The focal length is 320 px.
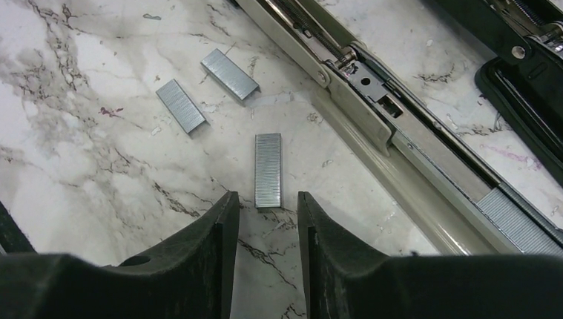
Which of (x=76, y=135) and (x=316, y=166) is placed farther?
(x=76, y=135)

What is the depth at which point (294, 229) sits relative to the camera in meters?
0.150

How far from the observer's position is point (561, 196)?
0.139m

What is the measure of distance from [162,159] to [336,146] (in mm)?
91

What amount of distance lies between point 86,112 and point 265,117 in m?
0.107

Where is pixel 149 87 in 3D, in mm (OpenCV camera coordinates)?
(-76, -42, 185)

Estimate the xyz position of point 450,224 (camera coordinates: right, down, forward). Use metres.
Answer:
(0.072, 0.028, 0.136)

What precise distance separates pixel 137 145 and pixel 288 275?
105 millimetres

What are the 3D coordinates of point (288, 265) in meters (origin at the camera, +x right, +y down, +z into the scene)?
(0.003, 0.048, 0.146)

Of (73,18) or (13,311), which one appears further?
(73,18)

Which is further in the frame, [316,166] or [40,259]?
[316,166]

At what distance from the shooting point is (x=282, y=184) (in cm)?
15.8

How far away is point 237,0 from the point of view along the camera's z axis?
0.607 feet

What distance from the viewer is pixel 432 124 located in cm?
12.9

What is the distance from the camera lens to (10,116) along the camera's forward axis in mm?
192

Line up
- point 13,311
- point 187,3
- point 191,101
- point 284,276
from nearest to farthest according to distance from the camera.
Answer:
point 13,311, point 284,276, point 191,101, point 187,3

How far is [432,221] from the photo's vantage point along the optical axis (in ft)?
0.462

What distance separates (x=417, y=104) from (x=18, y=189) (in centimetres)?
21.0

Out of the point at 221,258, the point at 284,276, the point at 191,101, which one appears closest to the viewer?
the point at 221,258

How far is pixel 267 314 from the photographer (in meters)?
0.141

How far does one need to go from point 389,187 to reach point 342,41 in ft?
0.235

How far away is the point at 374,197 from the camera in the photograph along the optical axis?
0.150m
